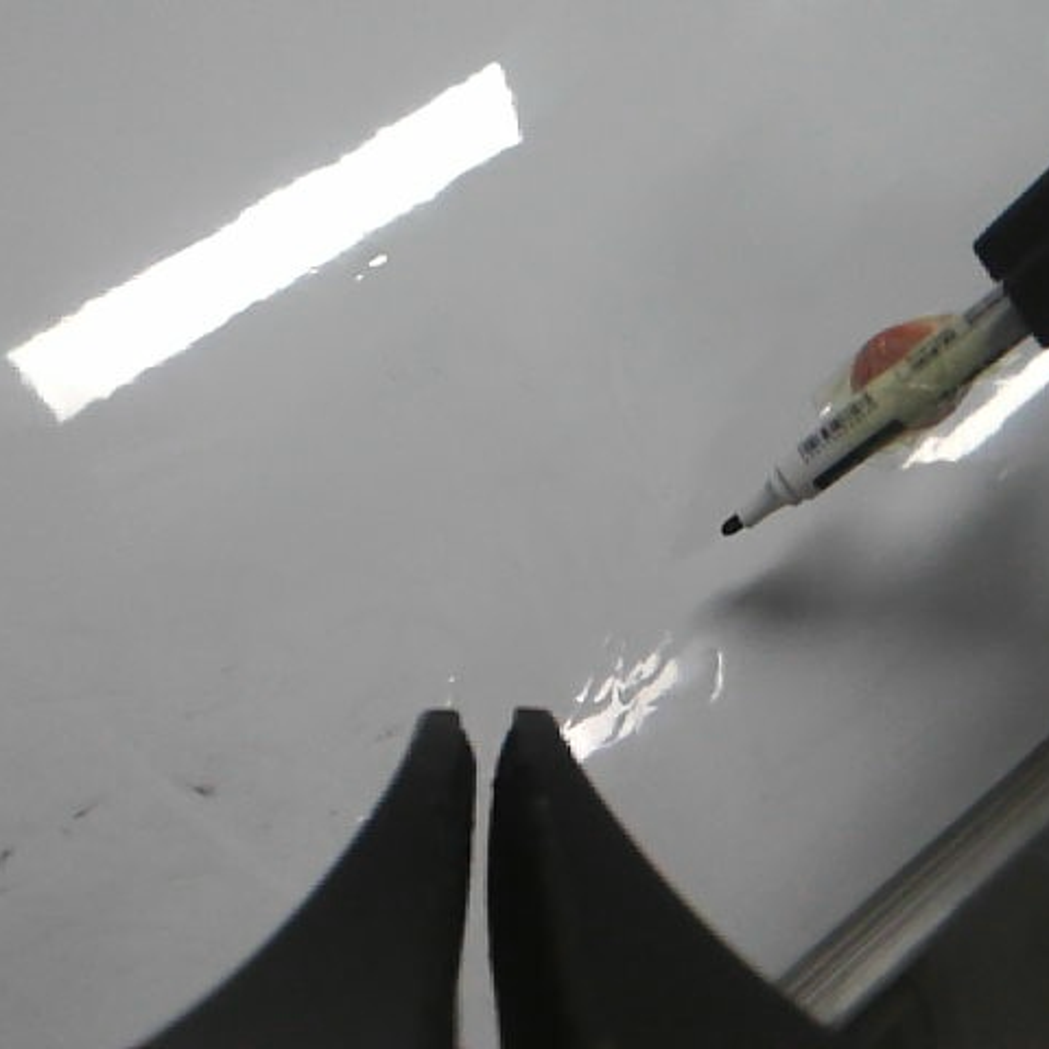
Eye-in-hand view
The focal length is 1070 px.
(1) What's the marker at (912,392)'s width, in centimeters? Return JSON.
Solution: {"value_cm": 1.4}
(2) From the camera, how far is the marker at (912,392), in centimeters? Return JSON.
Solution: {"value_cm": 25.7}
